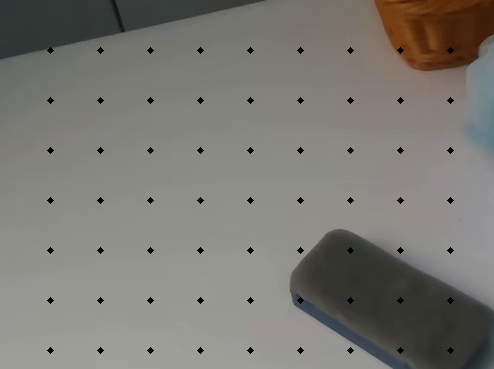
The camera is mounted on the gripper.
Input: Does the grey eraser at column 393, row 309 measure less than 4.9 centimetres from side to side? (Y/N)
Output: N
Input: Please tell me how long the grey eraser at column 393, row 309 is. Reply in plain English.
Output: The longest measurement of the grey eraser at column 393, row 309 is around 12.1 centimetres.
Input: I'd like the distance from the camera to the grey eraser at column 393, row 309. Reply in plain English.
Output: The estimated depth of the grey eraser at column 393, row 309 from the camera is 37.4 centimetres.
